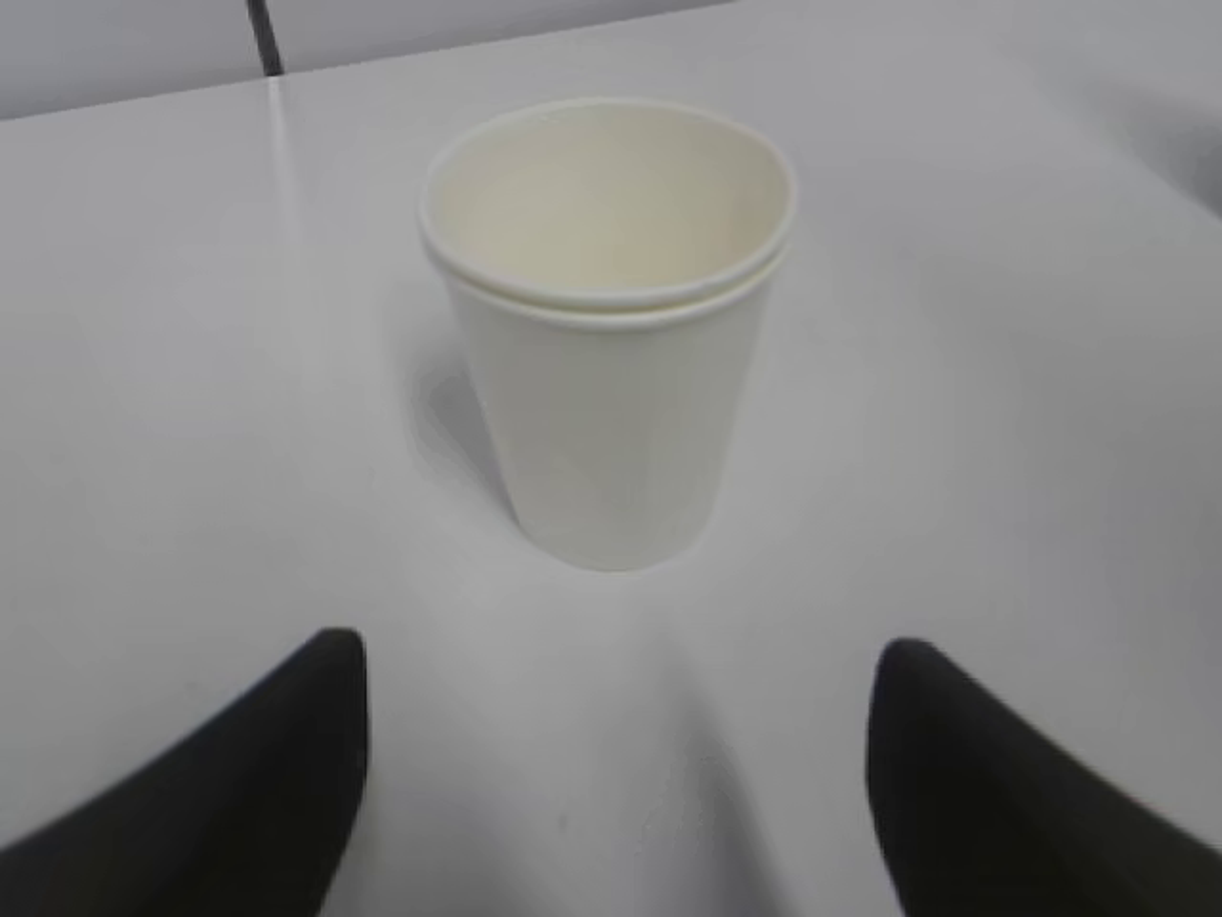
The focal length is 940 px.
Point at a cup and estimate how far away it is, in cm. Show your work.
Pixel: (604, 234)
Opposite edges: (519, 520), (638, 99)
Apparent size = √((638 - 519)² + (520 - 99)²) = 437 px
Physical size ≈ 9.8 cm
Depth = focal length × physical size / apparent size = 940 × 9.8 / 437 = 21.1 cm
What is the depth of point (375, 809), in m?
0.176
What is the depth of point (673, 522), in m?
0.209
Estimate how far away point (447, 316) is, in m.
0.287
